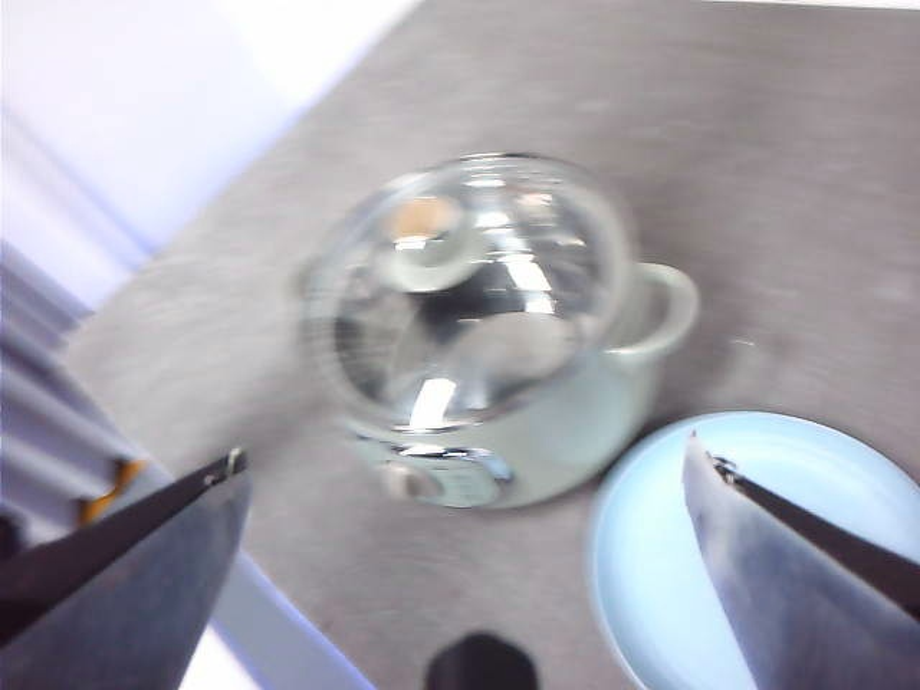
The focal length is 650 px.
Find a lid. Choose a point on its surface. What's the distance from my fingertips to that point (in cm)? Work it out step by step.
Where the fingertips would meet: at (470, 468), depth ≈ 13.4 cm
Lid: at (407, 309), depth ≈ 52.4 cm
Ahead = object depth − fingertip depth = 52.4 − 13.4 = 39.0 cm
Right of the fingertips ≈ -5.2 cm
Down from the fingertips ≈ -5.3 cm
Total distance = √(ahead² + right² + down²) = √(39.0² + (-5.2)² + (-5.3)²) = 39.7 cm
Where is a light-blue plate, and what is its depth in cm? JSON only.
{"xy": [659, 611], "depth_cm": 5.7}
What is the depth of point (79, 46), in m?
1.202
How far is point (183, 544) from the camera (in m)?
0.081
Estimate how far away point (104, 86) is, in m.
1.258
